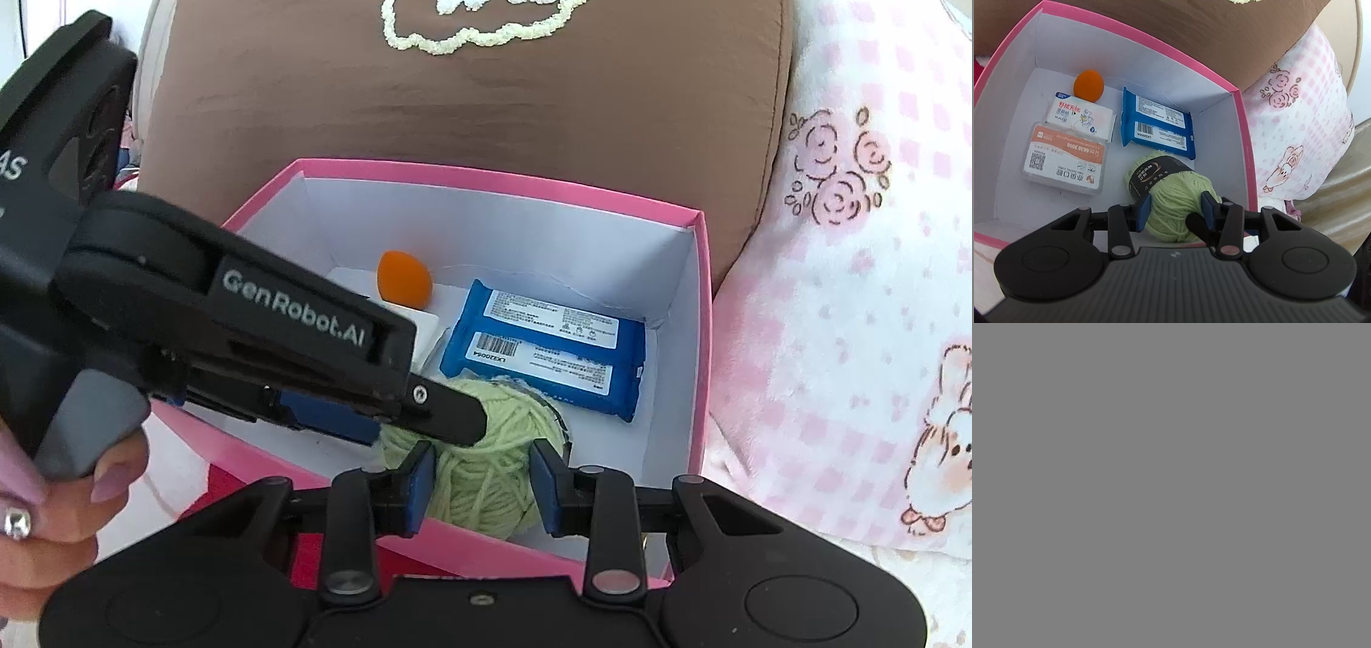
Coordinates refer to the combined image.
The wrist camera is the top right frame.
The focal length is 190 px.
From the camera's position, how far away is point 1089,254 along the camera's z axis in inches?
2.14

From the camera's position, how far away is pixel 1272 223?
0.074 meters

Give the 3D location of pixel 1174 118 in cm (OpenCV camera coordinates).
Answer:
(0.0, -5.6, 28.5)

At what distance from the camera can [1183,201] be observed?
0.139m

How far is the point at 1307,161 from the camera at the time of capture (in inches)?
15.99

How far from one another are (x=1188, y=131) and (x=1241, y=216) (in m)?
0.223

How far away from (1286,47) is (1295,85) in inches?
3.06

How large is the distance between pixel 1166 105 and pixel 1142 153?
0.095m

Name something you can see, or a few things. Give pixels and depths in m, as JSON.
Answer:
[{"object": "small white tissue pack", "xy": [1081, 115], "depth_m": 0.189}, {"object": "pink box", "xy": [1246, 159], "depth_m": 0.229}, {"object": "orange egg-shaped sponge", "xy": [1088, 86], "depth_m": 0.191}]

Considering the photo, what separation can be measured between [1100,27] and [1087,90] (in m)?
0.076

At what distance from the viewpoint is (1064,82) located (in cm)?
20.2

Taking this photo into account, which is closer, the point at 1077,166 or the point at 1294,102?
the point at 1077,166

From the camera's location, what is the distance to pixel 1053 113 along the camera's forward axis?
0.168 m

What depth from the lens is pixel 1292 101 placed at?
278 millimetres

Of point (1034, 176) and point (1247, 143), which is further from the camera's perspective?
point (1247, 143)

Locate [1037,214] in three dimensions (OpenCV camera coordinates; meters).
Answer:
(-0.141, 0.062, 0.144)

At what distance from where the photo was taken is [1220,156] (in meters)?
0.261

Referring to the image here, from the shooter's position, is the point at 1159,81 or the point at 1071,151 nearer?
the point at 1071,151
